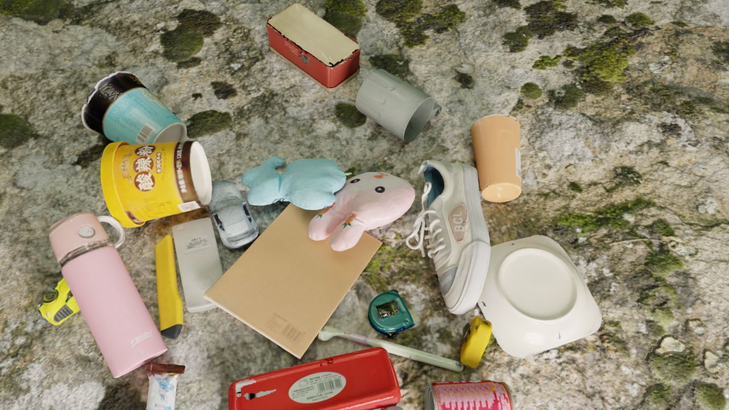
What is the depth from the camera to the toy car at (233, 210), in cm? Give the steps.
Edges: (218, 181), (245, 246)
Real span parallel to the image plane ≈ 10.2 cm
Span in pixels = √((245 - 218)² + (246 - 181)²) = 70 px
Focal length ≈ 520 px
Depth = focal length · real span / span in pixels = 520 · 10.2 / 70 = 75.8 cm
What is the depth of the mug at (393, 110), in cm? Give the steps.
Edges: (362, 81), (426, 124)
Real span parallel to the image plane ≈ 12.7 cm
Span in pixels = √((426 - 362)² + (124 - 81)²) = 77 px
Depth = focal length · real span / span in pixels = 520 · 12.7 / 77 = 85.8 cm
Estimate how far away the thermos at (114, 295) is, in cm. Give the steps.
Edges: (78, 213), (138, 367)
Real span parallel to the image plane ≈ 20.3 cm
Span in pixels = √((138 - 78)² + (367 - 213)²) = 165 px
Depth = focal length · real span / span in pixels = 520 · 20.3 / 165 = 64.0 cm
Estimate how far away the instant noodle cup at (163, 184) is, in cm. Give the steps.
Edges: (100, 183), (211, 183)
Real span parallel to the image plane ≈ 15.3 cm
Span in pixels = 211 - 100 = 111 px
Depth = focal length · real span / span in pixels = 520 · 15.3 / 111 = 71.7 cm
